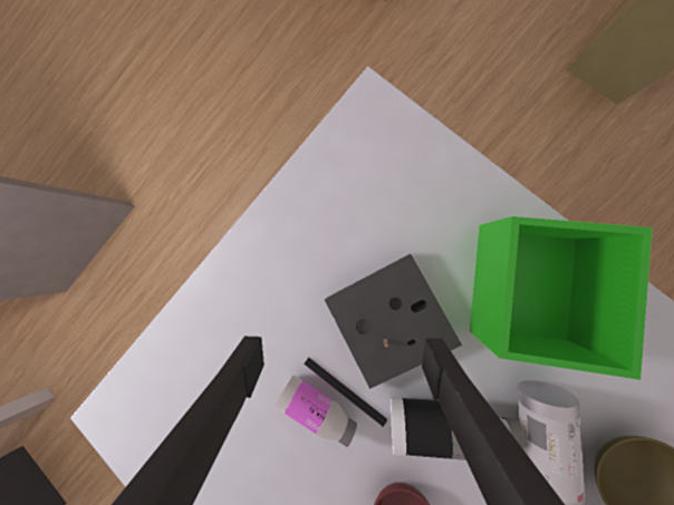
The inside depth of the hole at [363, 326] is 0.5 centimeters.
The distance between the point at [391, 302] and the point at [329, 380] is 14.6 centimeters.
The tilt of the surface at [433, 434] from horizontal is 21°.
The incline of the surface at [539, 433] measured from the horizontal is 47°.
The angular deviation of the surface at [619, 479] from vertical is 89°.
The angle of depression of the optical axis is 80°.
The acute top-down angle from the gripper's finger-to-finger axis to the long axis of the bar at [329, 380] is 34°.
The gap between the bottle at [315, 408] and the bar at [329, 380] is 1.2 centimeters.
